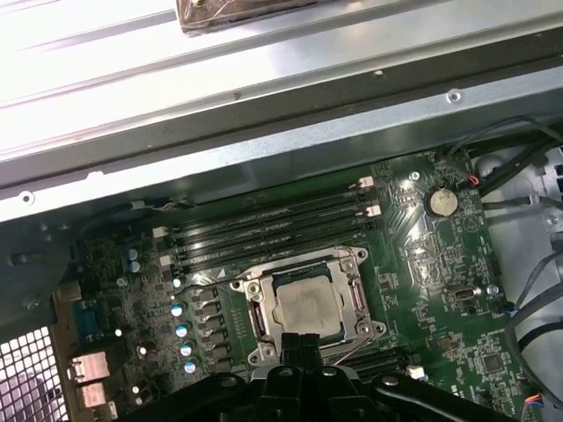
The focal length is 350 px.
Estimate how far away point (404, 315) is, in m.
0.25
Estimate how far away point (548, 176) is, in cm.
26.7
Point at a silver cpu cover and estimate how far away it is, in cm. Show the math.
Position in the image: (305, 294)
Opposite edges: (252, 320), (364, 294)
Apparent size = sqrt((364 - 252)**2 + (320 - 294)**2) = 115 px
Actual size ~ 8.2 cm
Depth = focal length * actual size / apparent size = 350 * 8.2 / 115 = 25.0 cm
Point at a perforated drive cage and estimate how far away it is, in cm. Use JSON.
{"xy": [30, 381], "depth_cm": 19.5}
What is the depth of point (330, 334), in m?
0.24
